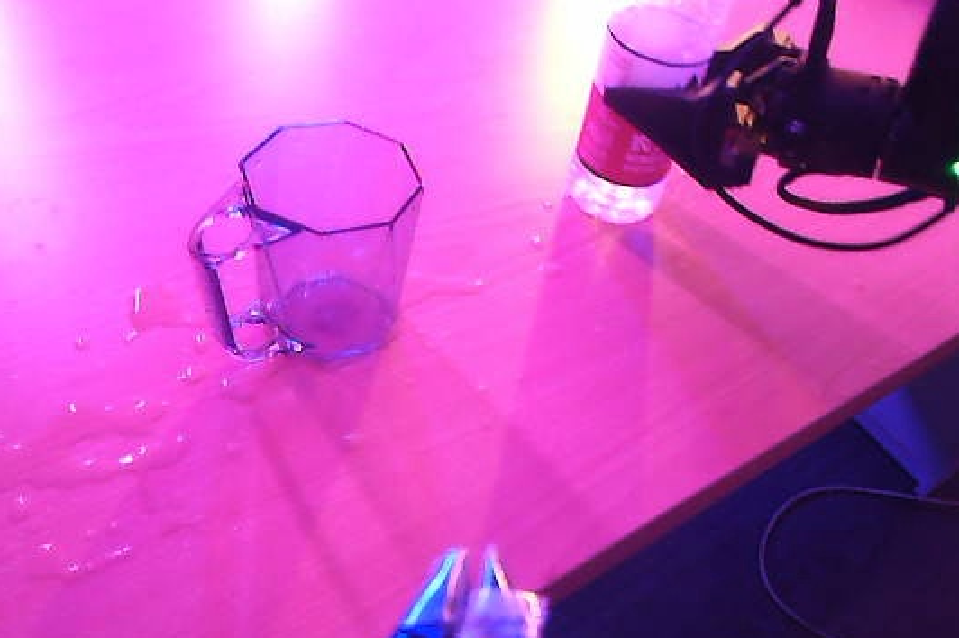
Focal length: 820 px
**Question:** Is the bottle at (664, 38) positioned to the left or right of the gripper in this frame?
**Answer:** My answer: right.

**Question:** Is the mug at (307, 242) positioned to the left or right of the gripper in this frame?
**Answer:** My answer: left.

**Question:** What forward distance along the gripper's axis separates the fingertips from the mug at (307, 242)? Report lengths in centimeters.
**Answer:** That'd be 25.0cm.

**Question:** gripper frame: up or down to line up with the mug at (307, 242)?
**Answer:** It's down in the gripper's frame.

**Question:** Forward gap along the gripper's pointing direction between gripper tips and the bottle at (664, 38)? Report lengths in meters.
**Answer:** About 0.392m.

